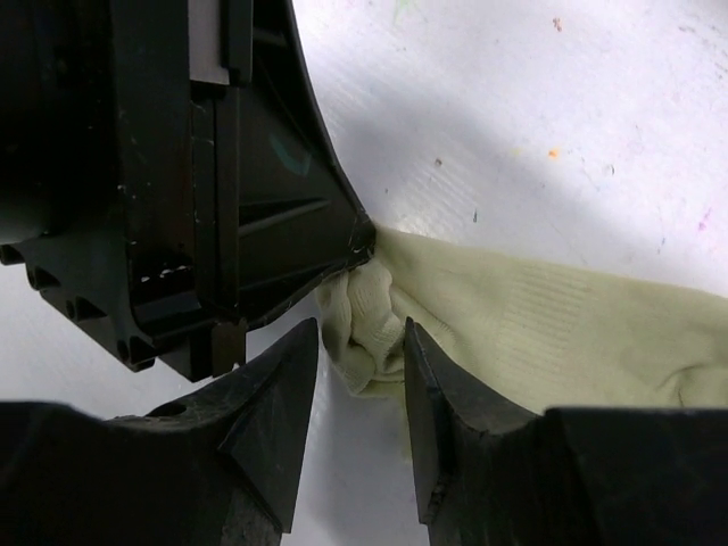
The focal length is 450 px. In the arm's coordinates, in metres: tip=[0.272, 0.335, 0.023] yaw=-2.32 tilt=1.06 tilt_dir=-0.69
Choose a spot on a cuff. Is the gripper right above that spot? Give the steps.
Cuff: pixel (367, 324)
Where the gripper would land: (360, 327)
Error right in the image: about 0.002 m
Error up in the image: about 0.001 m
Image right, in the arm's axes = (cos(yaw), sin(yaw)) = (cos(-2.32), sin(-2.32)) = (-0.681, -0.732)
Image up, in the arm's axes = (-sin(yaw), cos(yaw)) = (0.732, -0.681)
Move = error right * image right + error up * image up = 0.002 * (-0.681, -0.732) + 0.001 * (0.732, -0.681) = (-0.001, -0.002) m
Target = tip + move = (0.272, 0.335) + (-0.001, -0.002) = (0.271, 0.333) m
Distance to move = sqrt((-0.001)^2 + (-0.002)^2) = 0.002 m
Lined up (within 0.02 m)? 0.002 < 0.02, so yes
